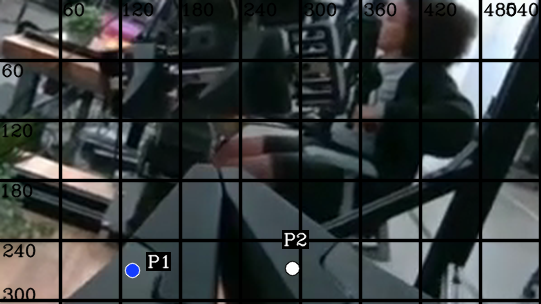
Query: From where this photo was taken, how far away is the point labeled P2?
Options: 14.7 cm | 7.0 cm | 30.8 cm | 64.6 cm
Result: 7.0 cm
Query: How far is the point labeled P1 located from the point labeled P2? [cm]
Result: 1.8 cm
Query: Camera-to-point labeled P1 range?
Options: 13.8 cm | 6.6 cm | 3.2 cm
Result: 6.6 cm
